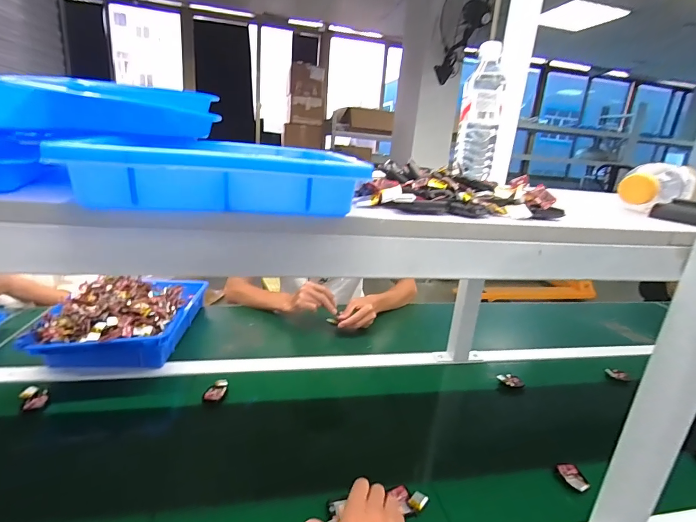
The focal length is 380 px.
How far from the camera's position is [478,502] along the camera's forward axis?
52.6 cm

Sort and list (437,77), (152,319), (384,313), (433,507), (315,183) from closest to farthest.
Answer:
1. (315,183)
2. (433,507)
3. (152,319)
4. (384,313)
5. (437,77)

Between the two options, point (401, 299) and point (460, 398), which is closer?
point (460, 398)

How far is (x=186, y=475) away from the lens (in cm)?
79.2

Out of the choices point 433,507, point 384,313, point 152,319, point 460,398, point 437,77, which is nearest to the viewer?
point 433,507

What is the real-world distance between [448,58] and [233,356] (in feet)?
7.317

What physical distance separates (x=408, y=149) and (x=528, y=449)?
83.66 inches

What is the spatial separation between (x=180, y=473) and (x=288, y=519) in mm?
382

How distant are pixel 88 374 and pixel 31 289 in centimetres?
39.9

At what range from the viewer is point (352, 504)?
0.455 metres

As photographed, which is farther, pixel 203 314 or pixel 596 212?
pixel 203 314

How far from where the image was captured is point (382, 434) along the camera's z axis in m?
1.025

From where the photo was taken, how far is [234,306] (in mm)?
1050

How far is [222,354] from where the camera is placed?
843 mm

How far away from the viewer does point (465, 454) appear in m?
0.912

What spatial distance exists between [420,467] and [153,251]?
3.084 feet

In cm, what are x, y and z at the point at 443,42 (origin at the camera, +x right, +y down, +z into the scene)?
(56.2, -129.5, 222.2)

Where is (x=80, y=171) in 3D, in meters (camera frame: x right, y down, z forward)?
(-0.178, -0.059, 0.250)

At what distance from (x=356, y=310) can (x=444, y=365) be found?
0.804ft

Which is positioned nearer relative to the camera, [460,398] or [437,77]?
[460,398]

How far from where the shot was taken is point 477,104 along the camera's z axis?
1.943 feet

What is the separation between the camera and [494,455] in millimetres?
868

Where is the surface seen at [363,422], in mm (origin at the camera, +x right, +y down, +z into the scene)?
(43, 449, 1045)
